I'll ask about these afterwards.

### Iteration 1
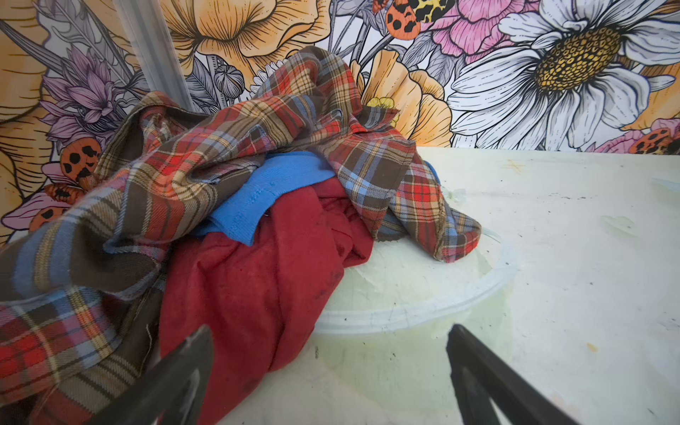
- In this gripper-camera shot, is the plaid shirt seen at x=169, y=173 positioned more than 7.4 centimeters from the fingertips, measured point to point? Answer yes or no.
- Yes
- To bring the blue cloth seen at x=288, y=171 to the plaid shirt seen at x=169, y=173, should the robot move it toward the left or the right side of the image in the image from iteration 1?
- Left

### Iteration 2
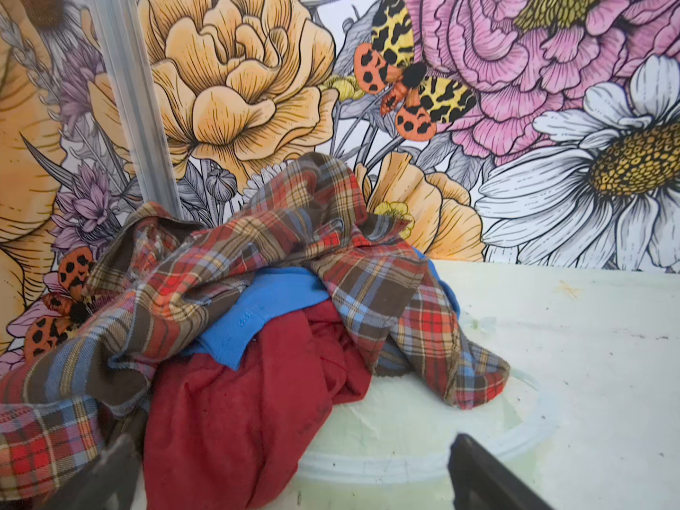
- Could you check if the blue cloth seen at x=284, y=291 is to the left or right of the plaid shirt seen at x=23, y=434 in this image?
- Right
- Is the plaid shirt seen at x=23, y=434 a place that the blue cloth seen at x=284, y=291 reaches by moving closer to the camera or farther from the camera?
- Closer
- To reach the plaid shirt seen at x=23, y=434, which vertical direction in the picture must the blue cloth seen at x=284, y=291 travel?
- Down
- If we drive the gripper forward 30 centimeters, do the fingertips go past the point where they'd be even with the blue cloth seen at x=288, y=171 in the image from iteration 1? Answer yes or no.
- Yes
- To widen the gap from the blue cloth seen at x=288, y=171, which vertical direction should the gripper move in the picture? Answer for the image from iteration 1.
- Down
